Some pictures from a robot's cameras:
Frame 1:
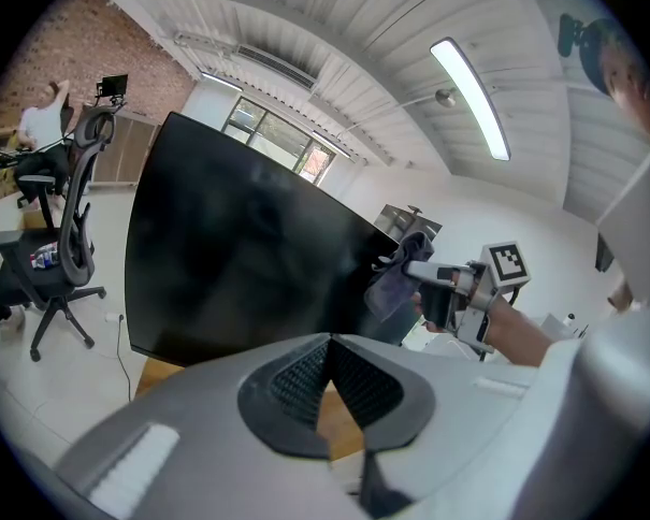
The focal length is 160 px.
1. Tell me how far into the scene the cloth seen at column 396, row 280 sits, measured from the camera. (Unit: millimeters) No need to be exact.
about 266 millimeters
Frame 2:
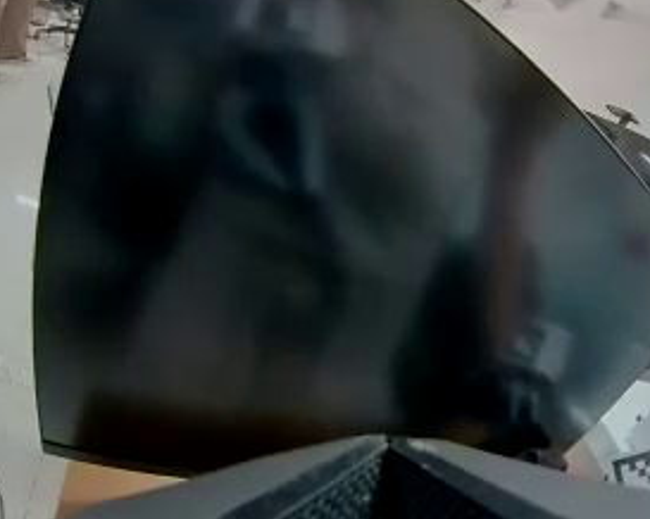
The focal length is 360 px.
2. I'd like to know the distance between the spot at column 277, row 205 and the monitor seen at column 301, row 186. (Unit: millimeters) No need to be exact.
about 14 millimeters
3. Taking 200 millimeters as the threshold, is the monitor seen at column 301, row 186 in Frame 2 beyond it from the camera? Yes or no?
no
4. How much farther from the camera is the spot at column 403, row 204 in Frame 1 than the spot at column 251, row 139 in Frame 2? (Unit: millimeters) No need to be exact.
2648 millimeters
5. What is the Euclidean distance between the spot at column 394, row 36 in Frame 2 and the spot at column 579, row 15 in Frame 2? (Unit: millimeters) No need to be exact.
about 4123 millimeters
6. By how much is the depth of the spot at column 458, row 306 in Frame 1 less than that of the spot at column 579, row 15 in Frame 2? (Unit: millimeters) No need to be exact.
2360 millimeters
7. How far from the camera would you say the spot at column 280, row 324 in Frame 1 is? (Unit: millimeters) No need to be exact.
about 233 millimeters
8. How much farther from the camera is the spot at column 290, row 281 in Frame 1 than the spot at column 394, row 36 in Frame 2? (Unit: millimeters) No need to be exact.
75 millimeters
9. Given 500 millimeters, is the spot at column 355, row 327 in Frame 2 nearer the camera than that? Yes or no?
yes
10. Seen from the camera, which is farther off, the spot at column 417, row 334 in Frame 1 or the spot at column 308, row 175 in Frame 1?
the spot at column 308, row 175 in Frame 1
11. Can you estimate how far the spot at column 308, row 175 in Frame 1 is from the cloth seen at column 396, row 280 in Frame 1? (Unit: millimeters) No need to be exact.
about 5401 millimeters
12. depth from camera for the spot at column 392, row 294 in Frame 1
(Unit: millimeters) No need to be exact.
about 266 millimeters
